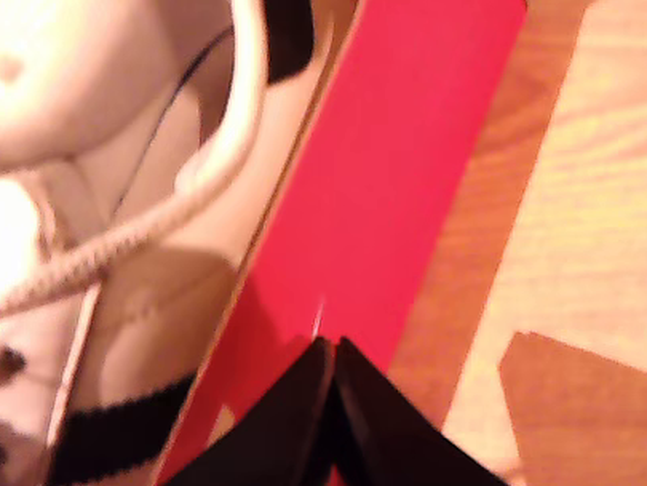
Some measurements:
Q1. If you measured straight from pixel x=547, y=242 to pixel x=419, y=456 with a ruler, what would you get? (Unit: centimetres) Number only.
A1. 11.9

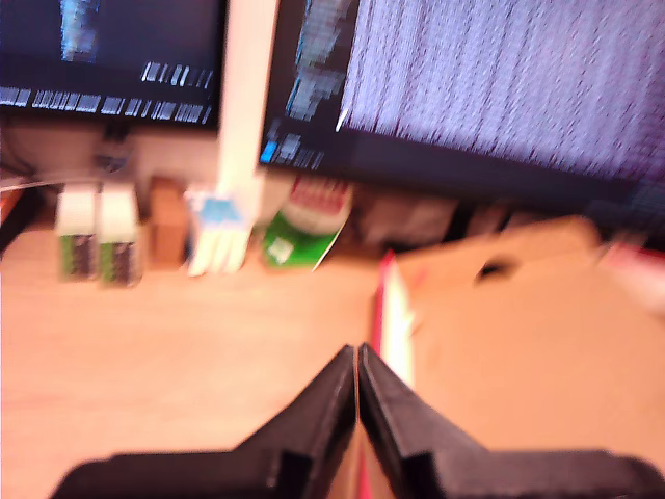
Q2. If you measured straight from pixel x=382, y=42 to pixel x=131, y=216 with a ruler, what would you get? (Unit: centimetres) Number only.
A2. 31.1

